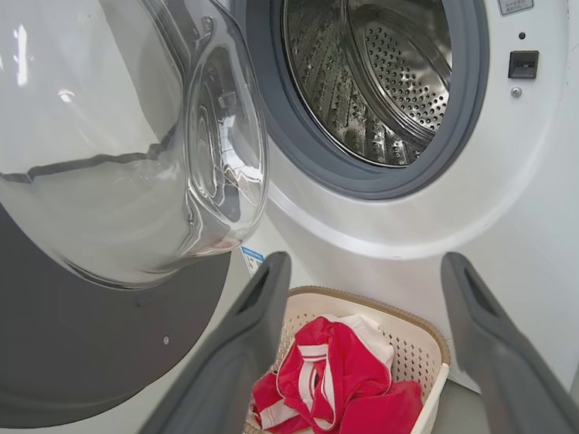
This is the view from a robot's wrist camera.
The surface at <480, 433> sits 494 mm from the camera.
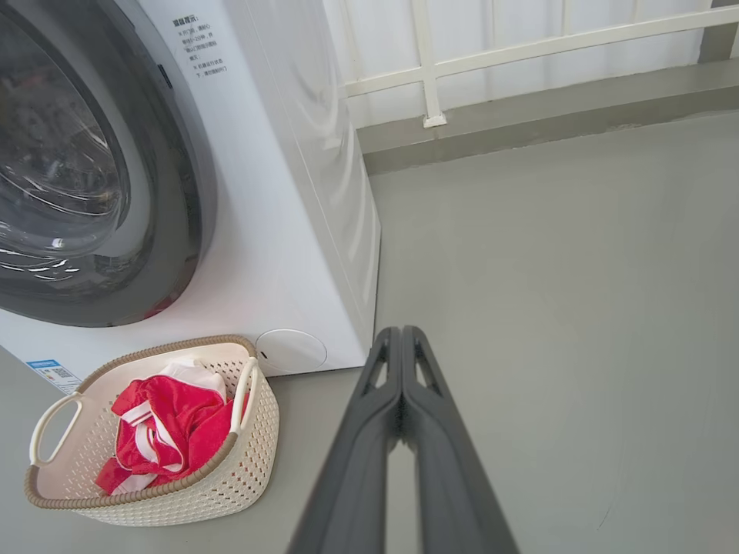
The surface at <198, 197> sits 396 mm from the camera.
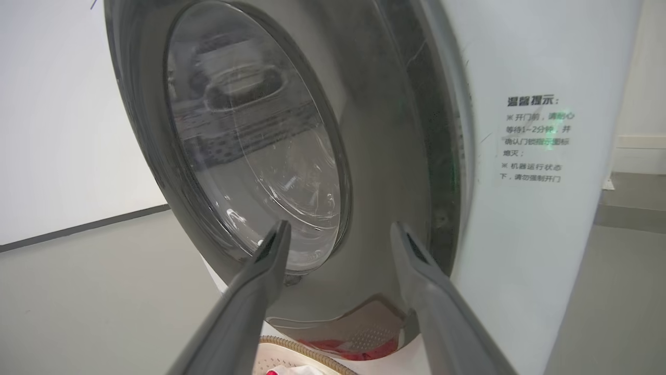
The surface at <560, 22> sits 113 mm from the camera.
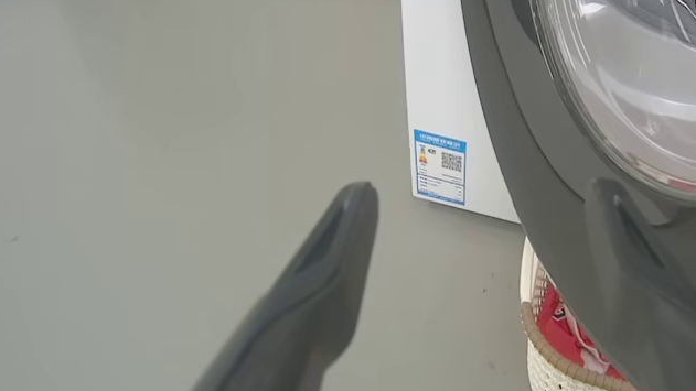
The surface at <160, 167> sits 892 mm from the camera.
